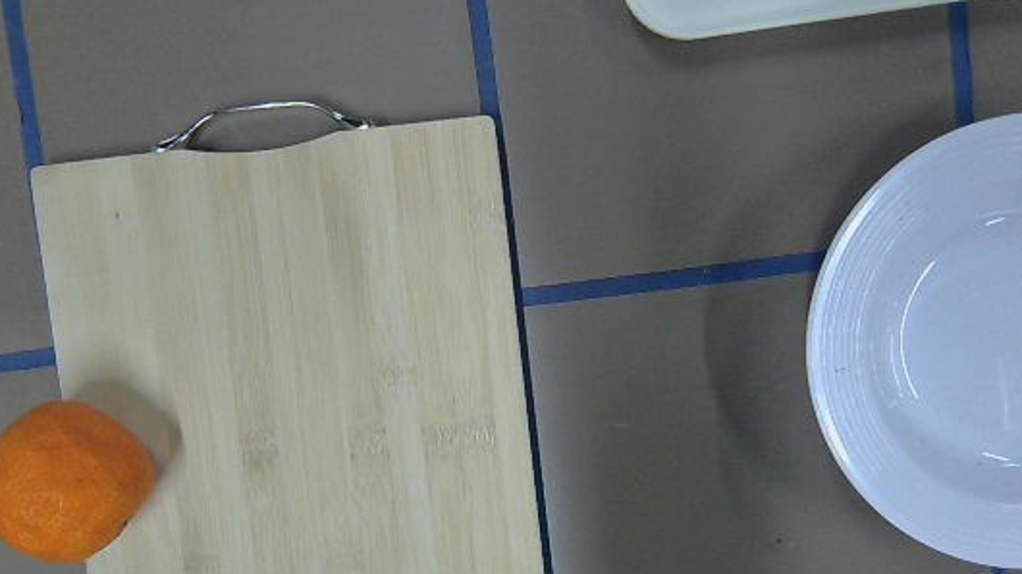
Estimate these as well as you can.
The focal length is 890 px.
gripper aperture needed for the orange at (x=64, y=480)?
(A) 6.0 inches (B) 1.3 inches (C) 2.8 inches (D) 13.1 inches
Answer: (C)
What's the 3D distance the plate at (x=986, y=338) to the orange at (x=64, y=480)?
(A) 8.5 inches (B) 18.0 inches (C) 1.9 inches (D) 4.0 inches
Answer: (B)
